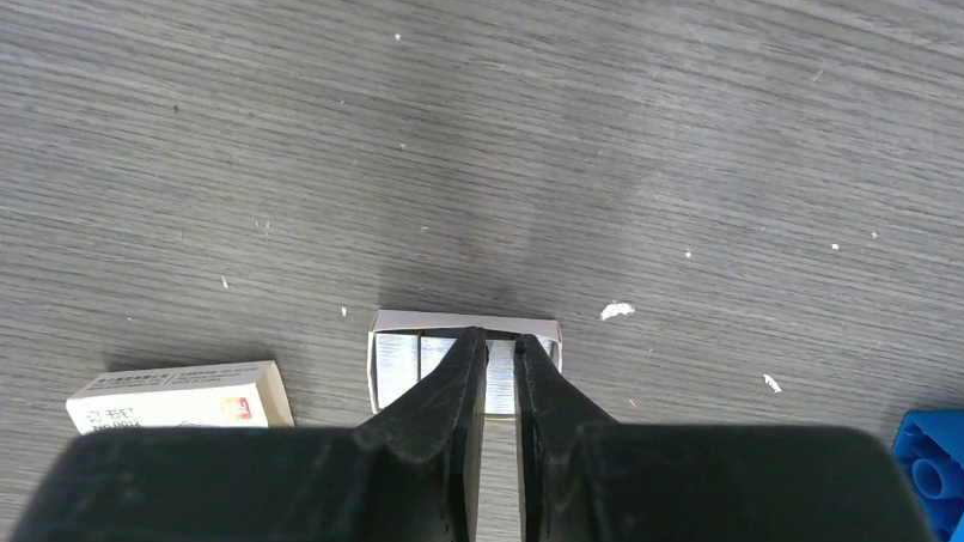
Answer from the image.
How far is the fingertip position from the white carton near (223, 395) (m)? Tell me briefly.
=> 0.082 m from the fingertips.
